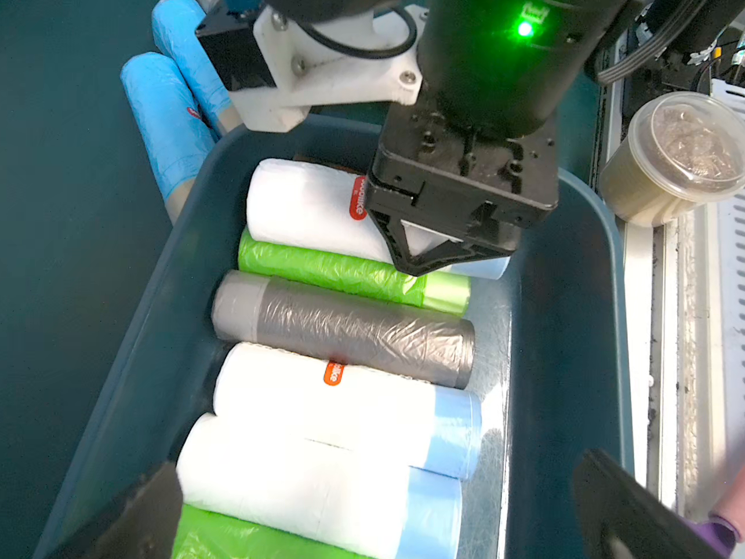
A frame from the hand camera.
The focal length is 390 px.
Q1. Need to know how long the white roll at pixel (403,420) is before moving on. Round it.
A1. In real life, the white roll at pixel (403,420) is about 6 inches long.

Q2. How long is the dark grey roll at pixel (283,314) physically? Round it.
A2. The length of the dark grey roll at pixel (283,314) is about 6 inches.

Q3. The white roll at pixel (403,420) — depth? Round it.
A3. Seen from the camera, the white roll at pixel (403,420) lies at a depth of 8 inches.

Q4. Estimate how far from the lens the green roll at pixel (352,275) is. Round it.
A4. The range from the camera to the green roll at pixel (352,275) is 10 inches.

